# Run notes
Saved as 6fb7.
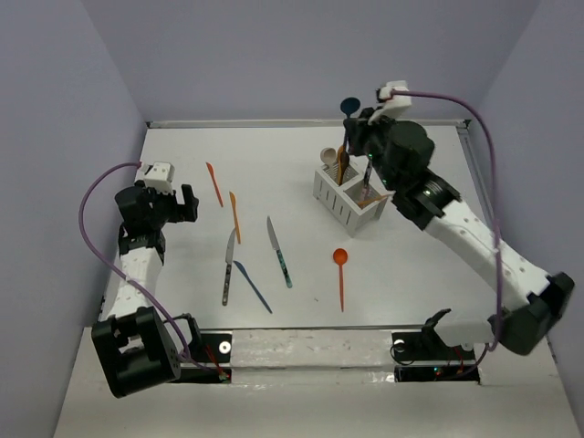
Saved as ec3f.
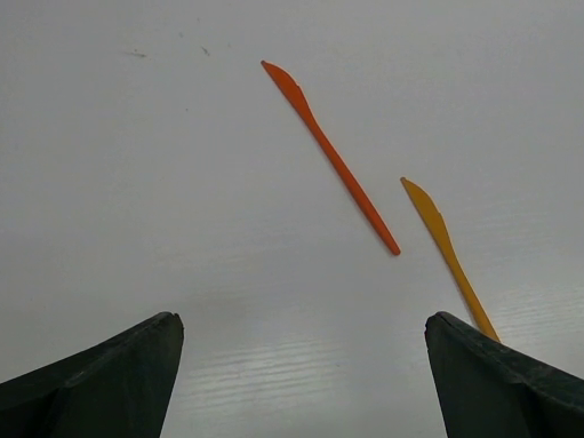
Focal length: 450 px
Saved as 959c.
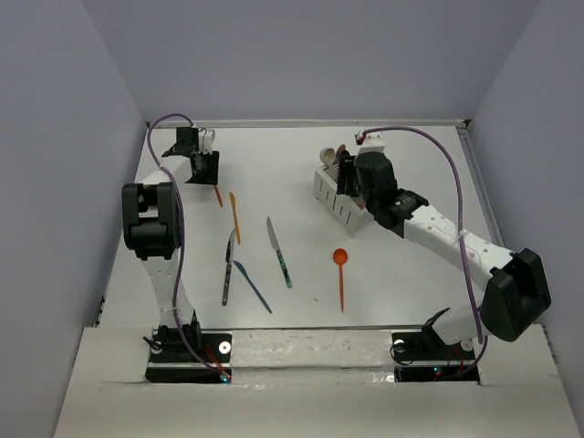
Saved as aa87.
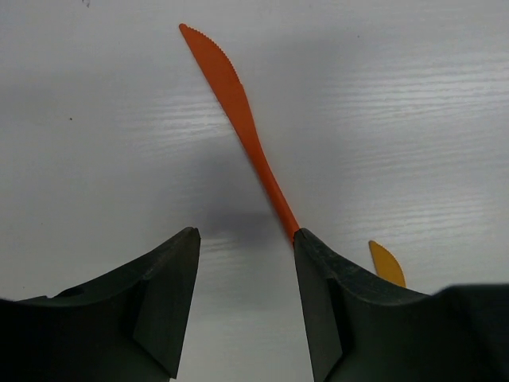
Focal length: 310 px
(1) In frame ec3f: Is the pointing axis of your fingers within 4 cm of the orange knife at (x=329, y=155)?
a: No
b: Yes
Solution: a
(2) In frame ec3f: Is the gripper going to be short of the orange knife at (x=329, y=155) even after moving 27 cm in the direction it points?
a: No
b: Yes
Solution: a
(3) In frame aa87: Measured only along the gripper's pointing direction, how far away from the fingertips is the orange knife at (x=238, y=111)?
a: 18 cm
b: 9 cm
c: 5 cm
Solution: c
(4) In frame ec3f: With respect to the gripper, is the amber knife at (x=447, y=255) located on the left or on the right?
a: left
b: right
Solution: b
